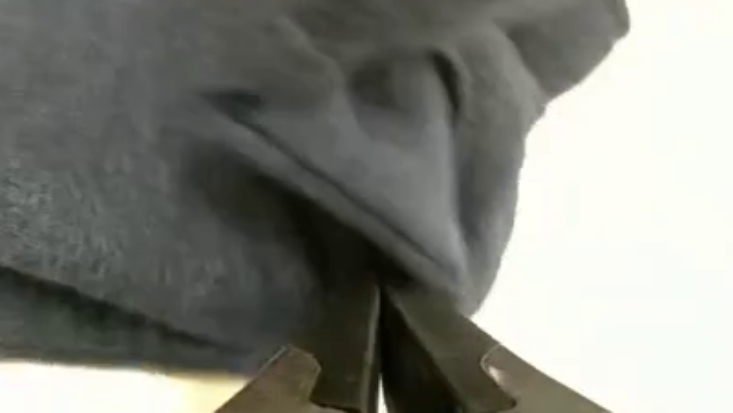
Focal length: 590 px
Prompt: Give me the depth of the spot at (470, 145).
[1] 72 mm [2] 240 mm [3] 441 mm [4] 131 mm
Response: [4] 131 mm

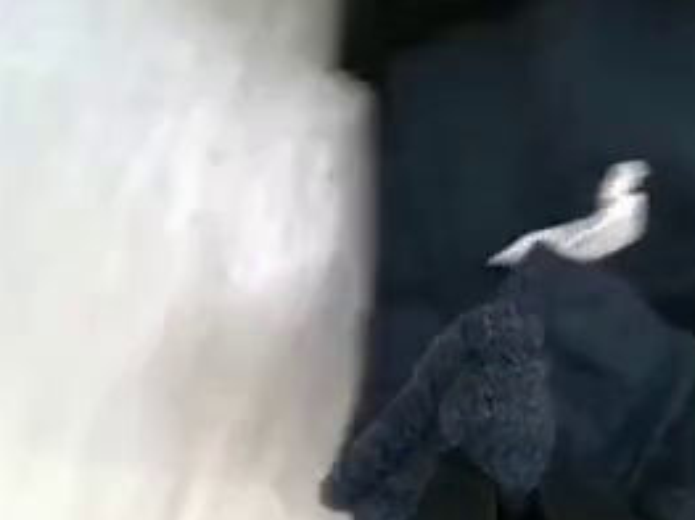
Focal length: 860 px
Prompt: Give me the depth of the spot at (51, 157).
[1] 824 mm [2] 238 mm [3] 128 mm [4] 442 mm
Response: [2] 238 mm

